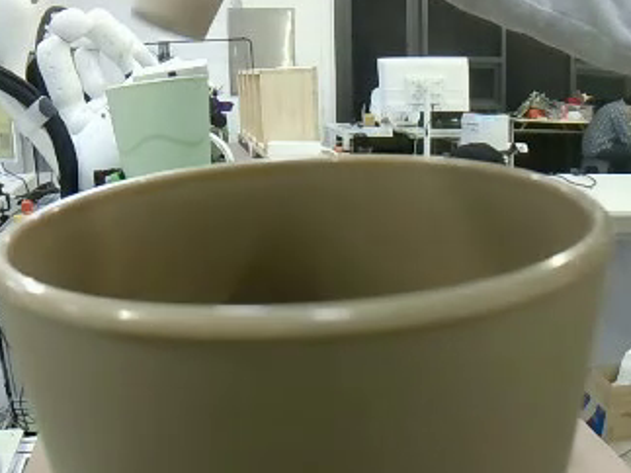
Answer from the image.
Is it the surface at (270,423) or the surface at (610,178) that's closer to the camera?
The surface at (270,423).

Is it the surface at (458,436) or the surface at (295,45) that's closer to the camera?
The surface at (458,436).

How far from the surface at (295,45) is the surface at (610,178) in cm?
Approx. 401.5 cm.

What's the length of the vector from the surface at (594,251) to the surface at (270,423) in cm?
Approx. 4.1 cm.

How far is the surface at (594,251) from me, looking through this camera in cm?
Approx. 7.5 cm.

The surface at (471,362) is how far from the camera in cm?
Approx. 6.5 cm.

Depth of the surface at (180,382) from the viewer in cm?
Approx. 6.3 cm.

